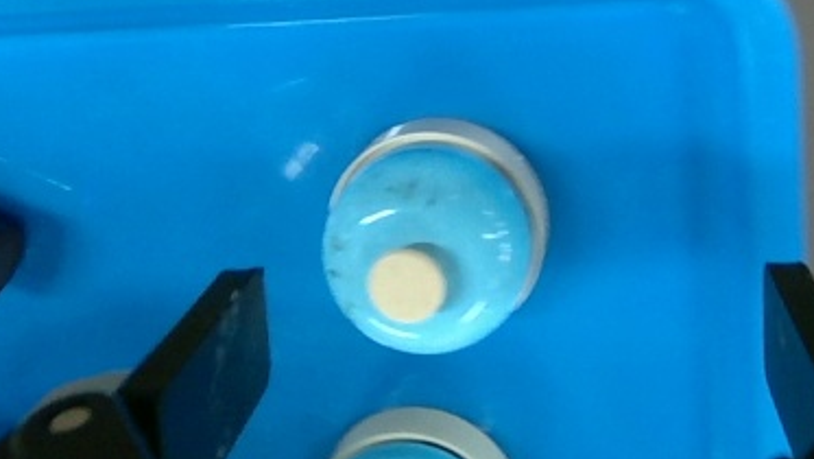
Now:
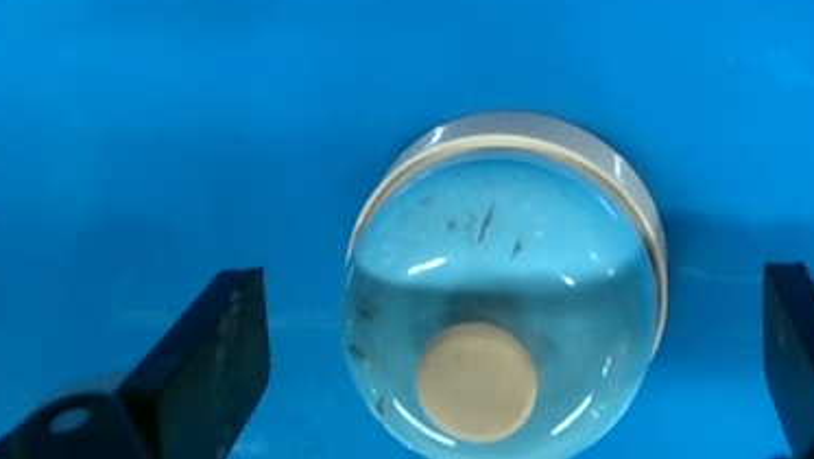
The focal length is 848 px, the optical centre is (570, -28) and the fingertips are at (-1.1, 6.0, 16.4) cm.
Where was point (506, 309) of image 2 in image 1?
[426, 239]
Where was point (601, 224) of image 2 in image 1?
[484, 183]
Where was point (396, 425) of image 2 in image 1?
[360, 319]
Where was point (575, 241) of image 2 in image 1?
[468, 194]
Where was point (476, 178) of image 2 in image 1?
[408, 160]
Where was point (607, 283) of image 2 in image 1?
[490, 218]
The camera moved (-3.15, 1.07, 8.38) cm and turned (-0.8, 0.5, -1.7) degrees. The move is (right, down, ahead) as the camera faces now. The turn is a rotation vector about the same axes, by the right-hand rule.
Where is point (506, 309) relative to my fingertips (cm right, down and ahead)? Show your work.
Same point in image 1: (426, 239)
Lens distortion: small
Corrected for the turn = (426, 239) rotated by (0.8, -0.5, 1.7) degrees = (411, 222)
Shift in x = 411 - 506 = -95 px
Pixels from centre = 411 - 570 = -159 px
Depth = (focal length × move right - pixels from centre × move ahead) / shift = (848 × (-3.15) - (-159) × 8.38) / (-95) = (-2671.2 - (-1332.42)) / (-95) = -1338.78 / (-95) = 14.1 cm
Right of the camera = (x - centre x) × depth / focal length = (506 - 570) × 14.1 / 848 = -1.1 cm
Down from the camera = (y - centre y) × depth / focal length = (309 - (-28)) × 14.1 / 848 = 5.6 cm
Offset = (right, down, depth) - fingertips = (-1.1, 5.6, 14.1) - (-1.1, 6.0, 16.4) = (0.0, -0.4, -2.3) cm
Would closing now pinch that exact spot? yes
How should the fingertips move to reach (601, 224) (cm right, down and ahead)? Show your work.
Same point in image 1: (484, 183)
Lens distortion: small
Corrected for the turn = (484, 183) rotated by (0.8, -0.5, 1.7) degrees = (471, 168)
Shift in x = 471 - 601 = -130 px
Pixels from centre = 471 - 570 = -99 px
Depth = (focal length × move right - pixels from centre × move ahead) / shift = (848 × (-3.15) - (-99) × 8.38) / (-130) = (-2671.2 - (-829.62)) / (-130) = -1841.58 / (-130) = 14.2 cm
Right of the camera = (x - centre x) × depth / focal length = (601 - 570) × 14.2 / 848 = 0.5 cm
Down from the camera = (y - centre y) × depth / focal length = (224 - (-28)) × 14.2 / 848 = 4.2 cm
Offset = (right, down, depth) - fingertips = (0.5, 4.2, 14.2) - (-1.1, 6.0, 16.4) = (1.6, -1.8, -2.2) cm
Would closing now pinch that exact spot? no
